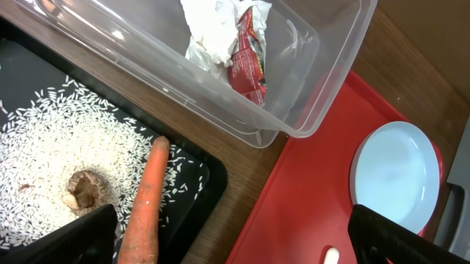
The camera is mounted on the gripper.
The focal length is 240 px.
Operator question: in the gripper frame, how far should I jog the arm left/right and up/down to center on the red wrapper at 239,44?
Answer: right 0.4cm, then up 4.6cm
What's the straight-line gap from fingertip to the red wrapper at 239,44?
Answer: 19.5cm
